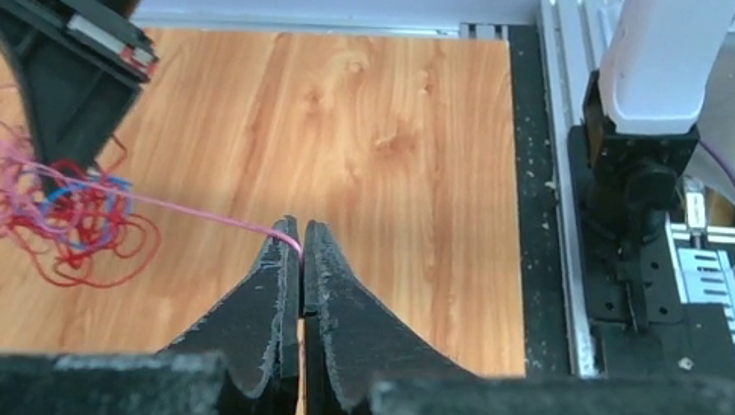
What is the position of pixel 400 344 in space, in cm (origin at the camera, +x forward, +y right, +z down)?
(8.3, 0.4, 1.7)

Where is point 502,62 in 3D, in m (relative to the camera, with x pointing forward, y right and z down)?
(0.710, 0.143, -0.157)

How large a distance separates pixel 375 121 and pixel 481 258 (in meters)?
0.18

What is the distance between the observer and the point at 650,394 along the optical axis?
36mm

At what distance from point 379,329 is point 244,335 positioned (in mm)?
18

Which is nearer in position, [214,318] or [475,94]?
[214,318]

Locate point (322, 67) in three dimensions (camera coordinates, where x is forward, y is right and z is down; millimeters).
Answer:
(709, -51, -154)

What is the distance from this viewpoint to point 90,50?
0.32 meters

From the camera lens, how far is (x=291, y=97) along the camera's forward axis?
683mm

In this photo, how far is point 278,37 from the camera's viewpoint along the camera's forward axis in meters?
0.74

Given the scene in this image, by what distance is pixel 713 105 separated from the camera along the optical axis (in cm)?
66.6

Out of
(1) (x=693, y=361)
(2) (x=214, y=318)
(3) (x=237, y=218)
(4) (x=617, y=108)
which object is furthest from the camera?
(3) (x=237, y=218)

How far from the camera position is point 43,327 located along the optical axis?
0.54m

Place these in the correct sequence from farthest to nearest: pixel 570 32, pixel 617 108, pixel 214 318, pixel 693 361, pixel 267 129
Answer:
pixel 570 32
pixel 267 129
pixel 693 361
pixel 617 108
pixel 214 318

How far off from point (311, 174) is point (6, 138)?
0.33 m

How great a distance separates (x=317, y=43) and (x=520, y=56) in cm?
22.5

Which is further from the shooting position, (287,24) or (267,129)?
(287,24)

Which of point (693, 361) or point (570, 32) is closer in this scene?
point (693, 361)

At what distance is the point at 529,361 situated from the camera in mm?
530

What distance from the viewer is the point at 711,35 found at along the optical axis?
1.304 feet

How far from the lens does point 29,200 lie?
0.34 meters

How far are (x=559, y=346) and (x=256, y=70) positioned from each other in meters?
0.41

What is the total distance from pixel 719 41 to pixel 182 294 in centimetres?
43.5
